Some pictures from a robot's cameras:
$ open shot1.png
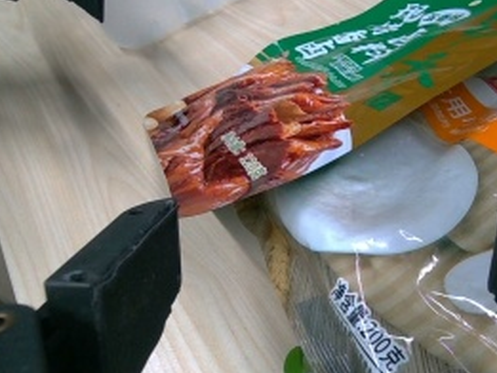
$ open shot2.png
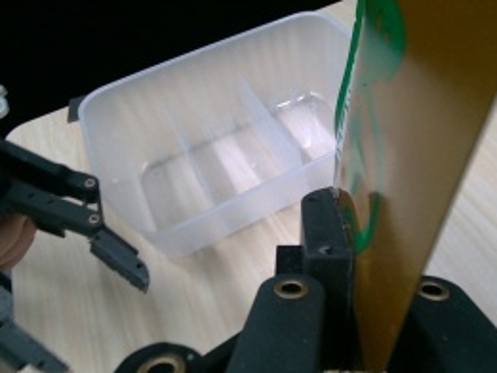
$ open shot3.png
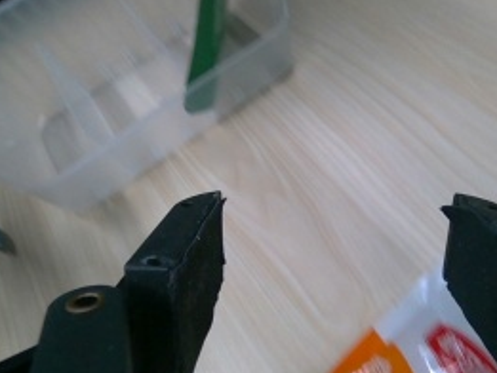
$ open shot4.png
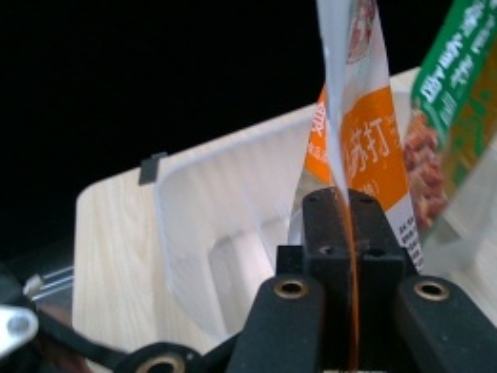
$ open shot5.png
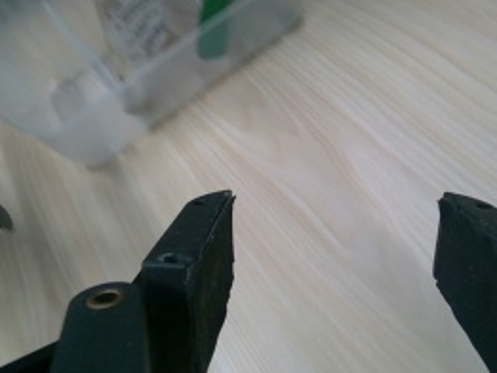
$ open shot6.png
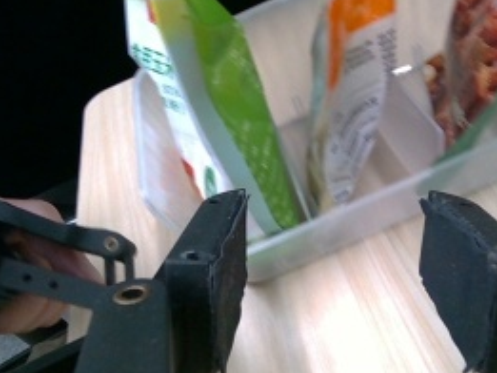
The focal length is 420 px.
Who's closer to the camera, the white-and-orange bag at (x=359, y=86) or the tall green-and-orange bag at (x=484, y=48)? the tall green-and-orange bag
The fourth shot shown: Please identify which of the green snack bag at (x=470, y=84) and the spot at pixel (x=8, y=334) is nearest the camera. the spot at pixel (x=8, y=334)
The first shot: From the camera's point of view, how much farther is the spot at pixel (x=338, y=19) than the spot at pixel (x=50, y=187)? 4.2 cm
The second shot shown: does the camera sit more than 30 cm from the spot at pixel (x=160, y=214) yes
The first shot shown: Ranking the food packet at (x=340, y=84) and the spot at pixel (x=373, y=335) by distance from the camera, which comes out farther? the food packet at (x=340, y=84)
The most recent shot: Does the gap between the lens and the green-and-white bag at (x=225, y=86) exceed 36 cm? no
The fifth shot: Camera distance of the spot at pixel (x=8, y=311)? 28.3 cm
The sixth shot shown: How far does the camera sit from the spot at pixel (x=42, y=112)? 101.6 cm
